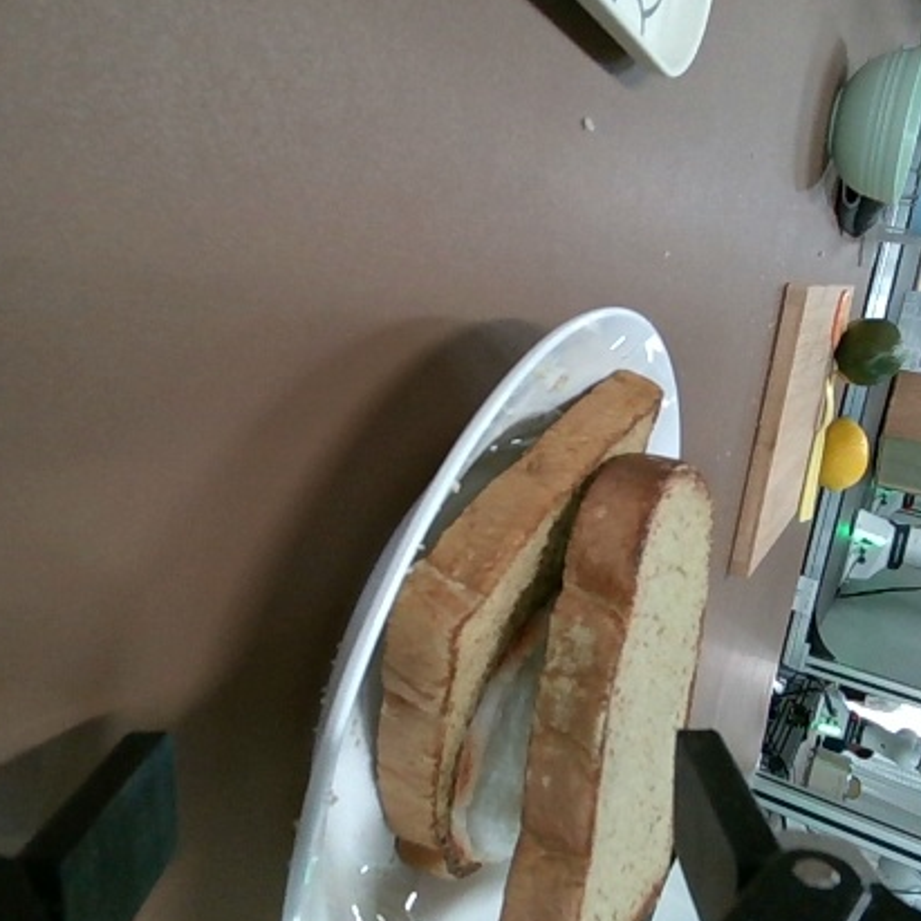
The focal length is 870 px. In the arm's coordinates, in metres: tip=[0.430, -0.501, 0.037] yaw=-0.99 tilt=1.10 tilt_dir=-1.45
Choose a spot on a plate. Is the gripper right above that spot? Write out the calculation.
Plate: pixel (350, 895)
Where the gripper would land: (250, 670)
Offset right in the image ≈ 0.007 m
Offset up in the image ≈ -0.078 m
Image right, in the arm's axes = (cos(yaw), sin(yaw)) = (cos(-0.99), sin(-0.99)) = (0.549, -0.836)
Image up, in the arm's axes = (-sin(yaw), cos(yaw)) = (0.836, 0.549)
Move = offset right × image right + offset up × image up = 0.007 × (0.549, -0.836) + (-0.078) × (0.836, 0.549) = (-0.061, -0.049) m
New position = tip + move = (0.430, -0.501) + (-0.061, -0.049) = (0.369, -0.550) m
Length of the move = √((-0.061)² + (-0.049)²) = 0.078 m
Lined up (within 0.02 m)? 0.078 ≥ 0.02, so no
